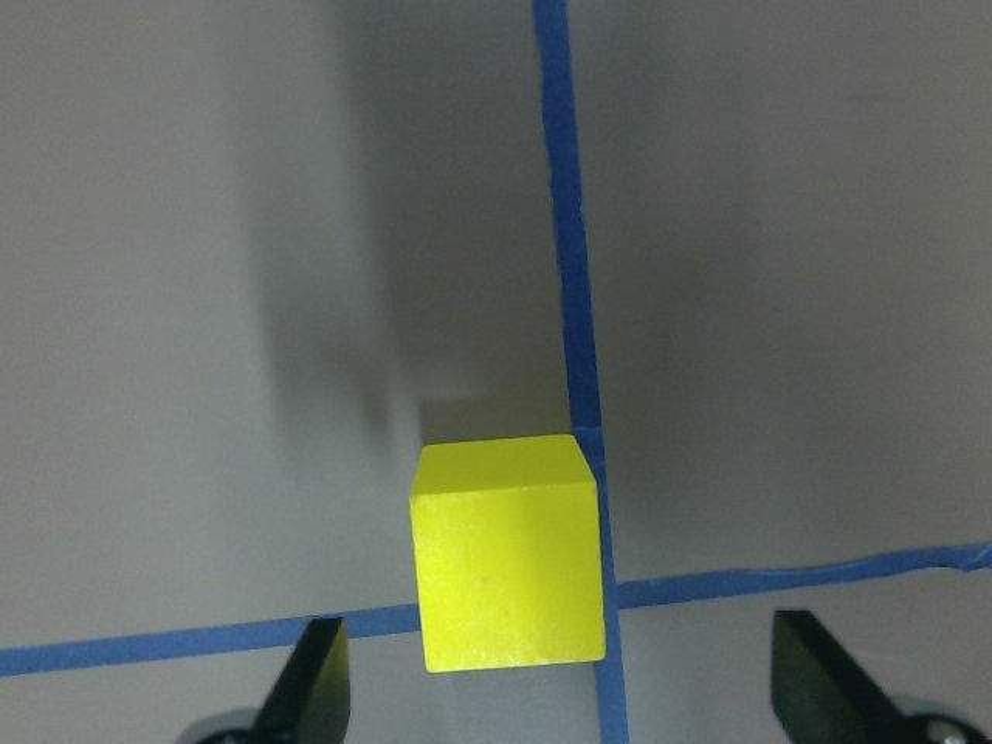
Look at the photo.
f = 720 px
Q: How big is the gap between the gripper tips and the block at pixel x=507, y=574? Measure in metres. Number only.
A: 0.034
